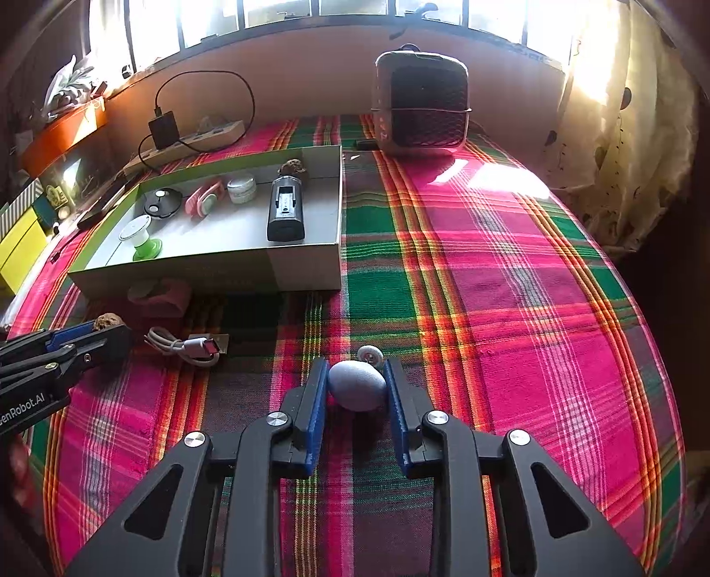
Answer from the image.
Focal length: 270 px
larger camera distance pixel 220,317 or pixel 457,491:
pixel 220,317
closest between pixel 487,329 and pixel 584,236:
pixel 487,329
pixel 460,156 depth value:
30 centimeters
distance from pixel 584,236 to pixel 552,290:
12 centimeters
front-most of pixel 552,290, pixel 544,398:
pixel 544,398
